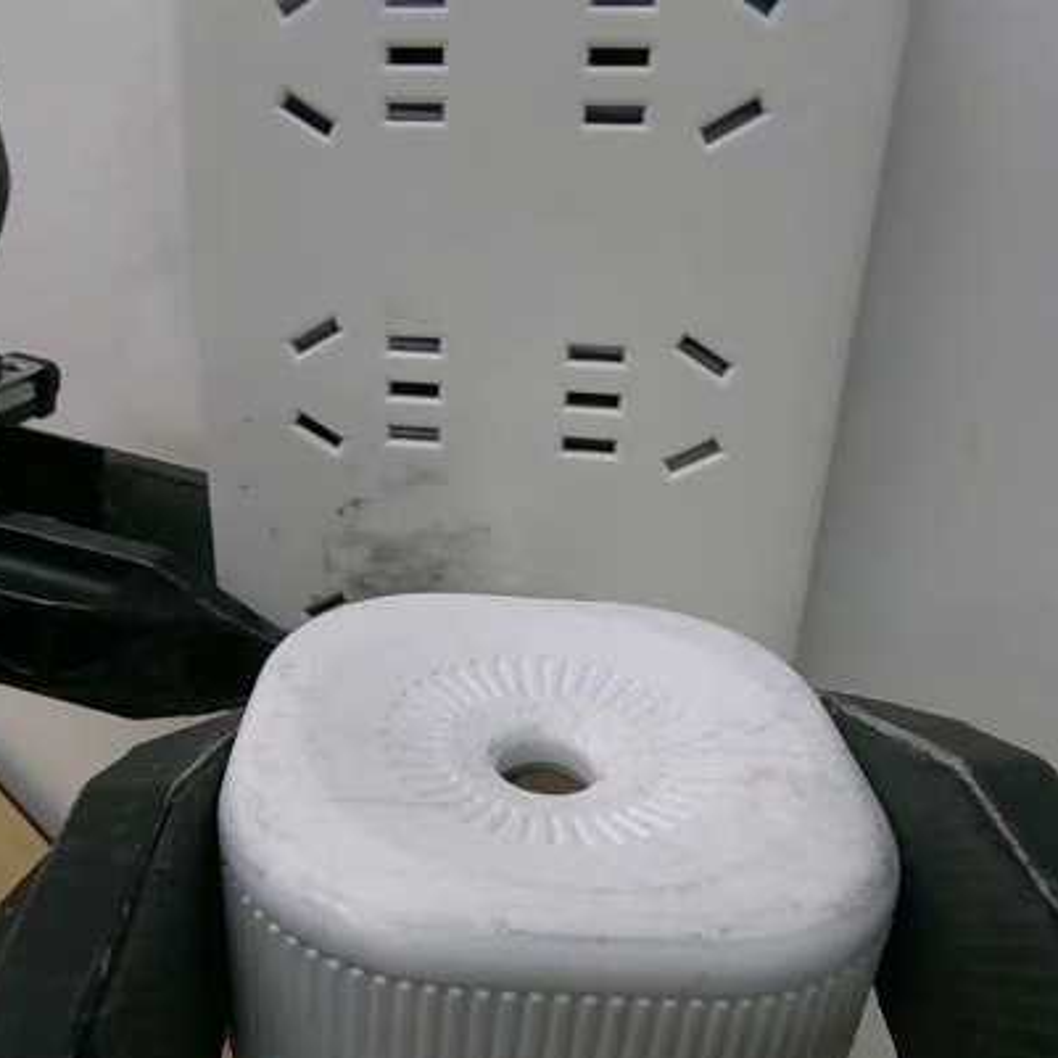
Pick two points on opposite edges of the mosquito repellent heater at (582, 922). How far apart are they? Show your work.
Physical size ≈ 4.9 cm
Edges: (228, 922), (890, 922)
Size in the image = 890 − 228 = 662 px
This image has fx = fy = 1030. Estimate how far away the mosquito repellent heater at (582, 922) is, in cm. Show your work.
Depth = focal length × physical size ÷ size in the image = 1030 × 4.9 ÷ 662 = 7.6 cm
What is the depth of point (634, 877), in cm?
7.2
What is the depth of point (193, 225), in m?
0.121
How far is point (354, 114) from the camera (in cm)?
11.2
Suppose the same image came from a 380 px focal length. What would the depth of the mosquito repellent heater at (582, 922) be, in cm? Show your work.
Depth = focal length × physical size ÷ size in the image = 380 × 4.9 ÷ 662 = 2.8 cm
